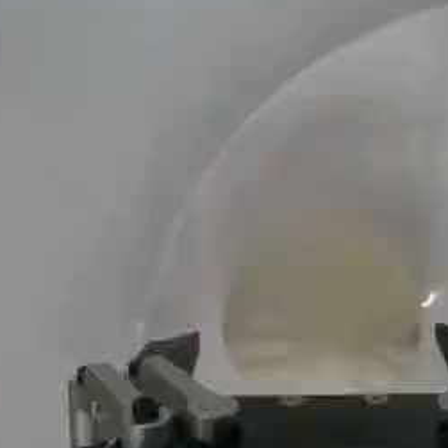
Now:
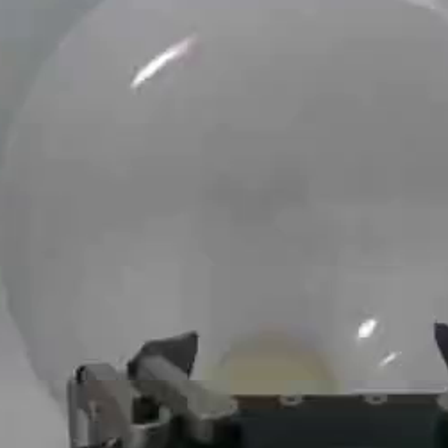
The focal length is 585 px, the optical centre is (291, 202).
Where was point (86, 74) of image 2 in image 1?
[270, 150]
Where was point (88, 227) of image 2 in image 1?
[249, 343]
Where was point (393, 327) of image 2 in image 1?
out of view
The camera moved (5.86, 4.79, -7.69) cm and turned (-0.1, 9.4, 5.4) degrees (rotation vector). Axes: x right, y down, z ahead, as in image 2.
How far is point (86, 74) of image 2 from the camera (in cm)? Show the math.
In image 1: (270, 150)
Lens distortion: small
Corrected for the turn = (270, 150) rotated by (0.1, -9.4, -5.4) degrees = (168, 155)
Shift in x = 168 − 86 = 82 px
Pixels from centre = 168 − 291 = -123 px
Depth = (focal length × move right − pixels from centre × move ahead) ÷ shift = (585 × 5.86 − (-123) × (-7.69)) ÷ 82 = (3428.1 − 945.87) ÷ 82 = 2482.23 ÷ 82 = 30.3 cm
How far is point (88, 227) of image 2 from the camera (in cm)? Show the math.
In image 1: (249, 343)
Lens distortion: small
Corrected for the turn = (249, 343) rotated by (0.1, -9.4, -5.4) degrees = (165, 353)
Shift in y = 353 − 227 = 126 px
Pixels from centre = 353 − 202 = 151 px
Depth = (focal length × move down − pixels from centre × move ahead) ÷ shift = (585 × 4.79 − 151 × (-7.69)) ÷ 126 = (2802.15 − (-1161.19)) ÷ 126 = 3963.34 ÷ 126 = 31.5 cm
